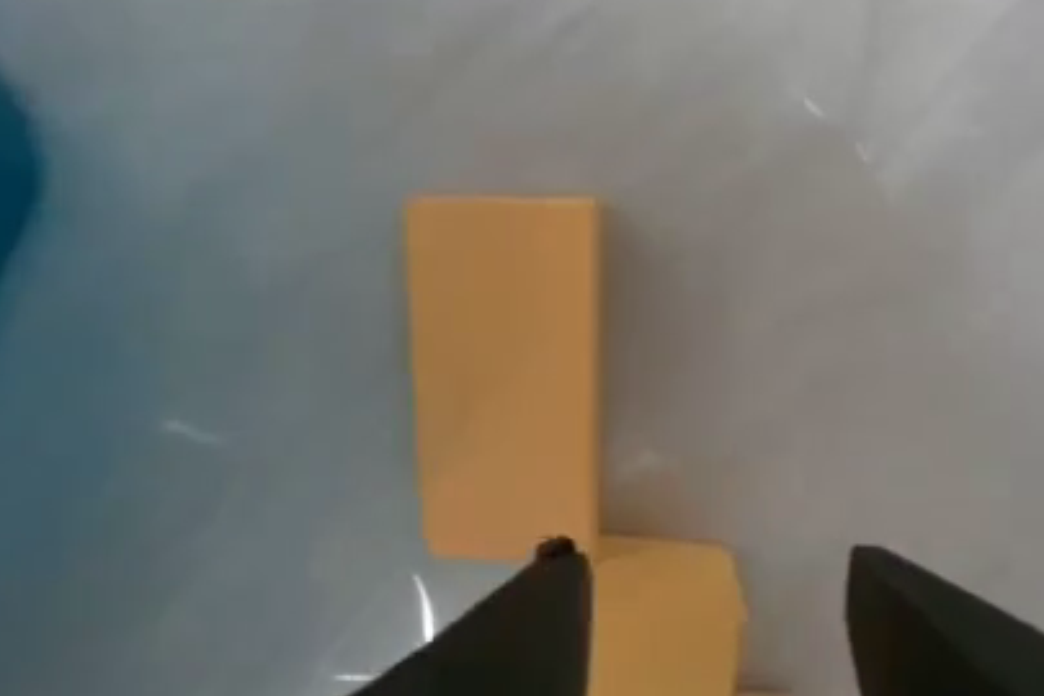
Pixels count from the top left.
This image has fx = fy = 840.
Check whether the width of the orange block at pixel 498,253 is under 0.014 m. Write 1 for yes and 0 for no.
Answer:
0
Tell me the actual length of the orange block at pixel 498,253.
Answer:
0.061 m
